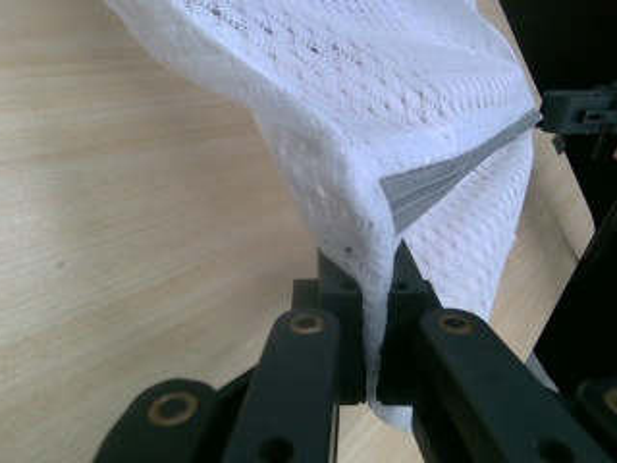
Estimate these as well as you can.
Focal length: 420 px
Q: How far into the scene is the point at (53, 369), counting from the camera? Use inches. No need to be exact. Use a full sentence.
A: The camera sees the point at (53, 369) at a depth of 4 inches.
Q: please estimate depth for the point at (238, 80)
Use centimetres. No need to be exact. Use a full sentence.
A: From the lens, the point at (238, 80) is about 10 centimetres away.
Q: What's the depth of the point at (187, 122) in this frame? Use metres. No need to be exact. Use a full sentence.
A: The point at (187, 122) has a depth from the camera of 0.16 metres.
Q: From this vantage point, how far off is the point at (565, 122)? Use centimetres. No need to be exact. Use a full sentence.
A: Along the camera's viewing axis, the point at (565, 122) is 26 centimetres out.
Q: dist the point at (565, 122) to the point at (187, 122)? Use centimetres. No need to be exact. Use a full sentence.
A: In the real scene, the point at (565, 122) and the point at (187, 122) are separated by 23 centimetres, point to point.
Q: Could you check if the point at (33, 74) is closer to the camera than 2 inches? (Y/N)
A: N
